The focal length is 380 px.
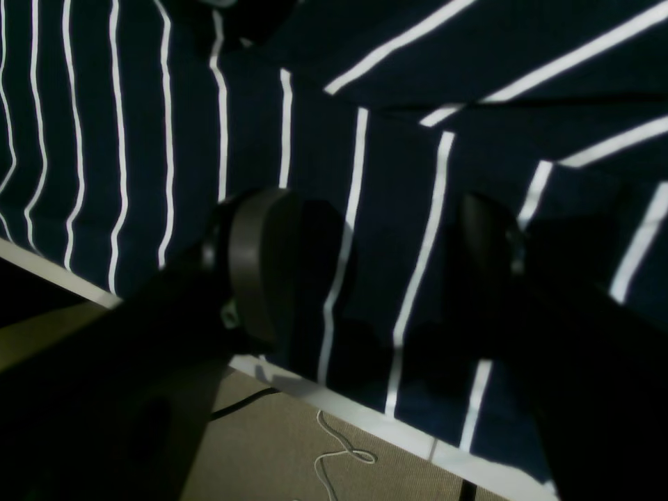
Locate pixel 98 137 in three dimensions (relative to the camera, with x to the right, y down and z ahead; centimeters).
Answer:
(-9.9, -4.8, 17.1)

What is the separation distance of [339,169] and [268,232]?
41 millimetres

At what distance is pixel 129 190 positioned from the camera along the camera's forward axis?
0.171m

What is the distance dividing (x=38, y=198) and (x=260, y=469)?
1.320 metres

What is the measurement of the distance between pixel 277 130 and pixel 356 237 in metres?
0.044

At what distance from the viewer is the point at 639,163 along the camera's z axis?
3.13 inches

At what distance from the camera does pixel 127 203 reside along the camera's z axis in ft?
0.570

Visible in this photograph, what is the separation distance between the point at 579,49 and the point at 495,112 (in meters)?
0.022

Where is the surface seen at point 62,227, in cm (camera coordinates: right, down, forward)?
(-13.0, -1.1, 19.7)

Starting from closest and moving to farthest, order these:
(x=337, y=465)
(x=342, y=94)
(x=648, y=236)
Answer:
1. (x=648, y=236)
2. (x=342, y=94)
3. (x=337, y=465)

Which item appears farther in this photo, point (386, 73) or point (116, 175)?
point (116, 175)

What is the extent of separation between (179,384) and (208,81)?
0.342 ft

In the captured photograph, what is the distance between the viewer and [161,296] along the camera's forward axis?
0.074 meters

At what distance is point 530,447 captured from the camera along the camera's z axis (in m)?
0.114

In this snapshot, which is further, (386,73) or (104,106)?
(104,106)

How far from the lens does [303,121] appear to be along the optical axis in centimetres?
12.1

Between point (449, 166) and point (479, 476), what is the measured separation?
0.362 ft

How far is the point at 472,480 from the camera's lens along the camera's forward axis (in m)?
0.134

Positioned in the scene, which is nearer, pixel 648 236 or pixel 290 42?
pixel 648 236

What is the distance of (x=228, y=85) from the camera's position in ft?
0.434

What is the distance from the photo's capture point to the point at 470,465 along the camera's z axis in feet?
0.431

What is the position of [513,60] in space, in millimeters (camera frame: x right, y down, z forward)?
(43, -46, 88)

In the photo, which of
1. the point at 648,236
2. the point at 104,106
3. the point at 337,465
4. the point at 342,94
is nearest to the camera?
the point at 648,236
